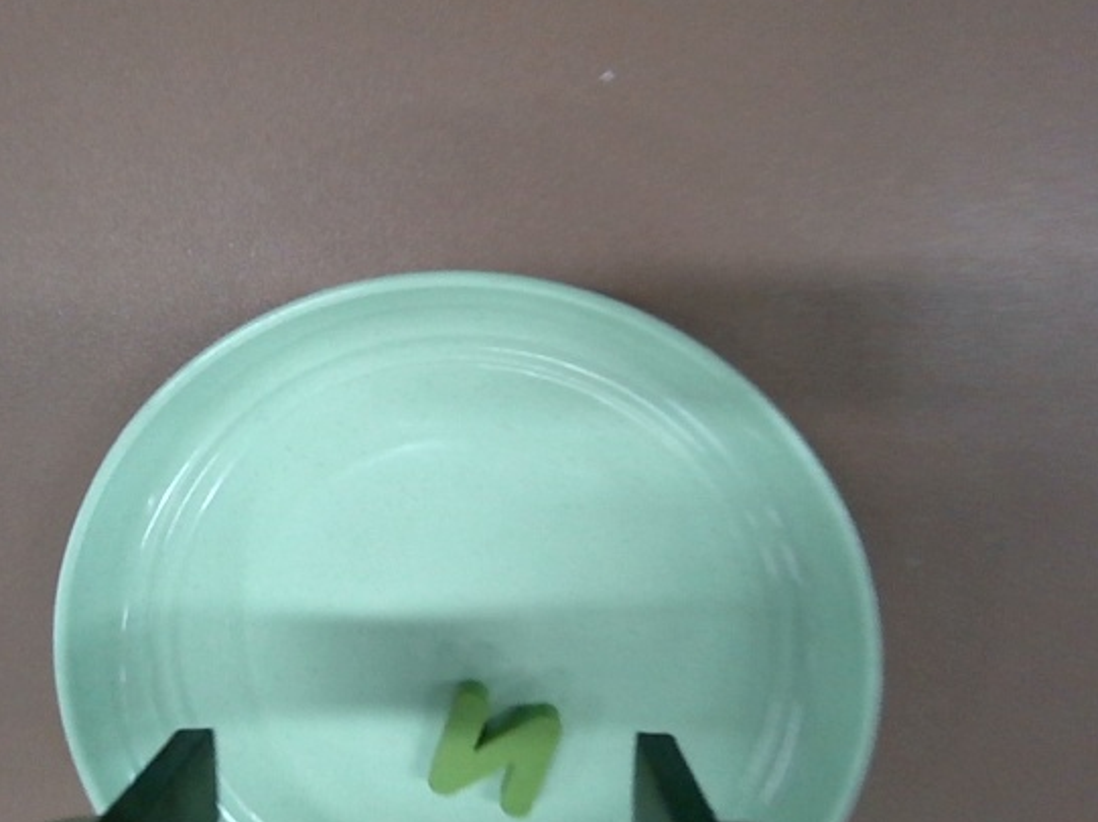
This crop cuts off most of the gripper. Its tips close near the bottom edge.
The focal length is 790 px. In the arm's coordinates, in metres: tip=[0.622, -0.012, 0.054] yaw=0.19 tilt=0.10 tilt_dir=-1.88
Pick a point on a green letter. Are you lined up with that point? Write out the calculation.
Green letter: at (518, 741)
Where the gripper would land: (444, 682)
Offset right in the picture ≈ 0.020 m
Offset up in the picture ≈ -0.013 m
Picture right, in the arm's axes = (cos(yaw), sin(yaw)) = (cos(0.19), sin(0.19)) = (0.982, 0.189)
Picture up, in the arm's axes = (-sin(yaw), cos(yaw)) = (-0.189, 0.982)
Move = offset right * picture right + offset up * picture up = 0.020 * (0.982, 0.189) + (-0.013) * (-0.189, 0.982) = (0.022, -0.009) m
Target = tip + move = (0.622, -0.012) + (0.022, -0.009) = (0.644, -0.021) m
Length of the move = sqrt(0.022^2 + (-0.009)^2) = 0.024 m
Lined up (within 0.02 m)? 0.024 >= 0.02, so no
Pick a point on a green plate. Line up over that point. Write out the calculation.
Green plate: at (419, 486)
Where the gripper would land: (444, 682)
Offset right in the picture ≈ -0.005 m
Offset up in the picture ≈ 0.055 m
Picture right, in the arm's axes = (cos(yaw), sin(yaw)) = (cos(0.19), sin(0.19)) = (0.982, 0.189)
Picture up, in the arm's axes = (-sin(yaw), cos(yaw)) = (-0.189, 0.982)
Move = offset right * picture right + offset up * picture up = -0.005 * (0.982, 0.189) + 0.055 * (-0.189, 0.982) = (-0.015, 0.053) m
Target = tip + move = (0.622, -0.012) + (-0.015, 0.053) = (0.607, 0.041) m
Length of the move = sqrt((-0.015)^2 + 0.053^2) = 0.055 m
Already lined up (within 0.02 m)? 0.055 >= 0.02, so no
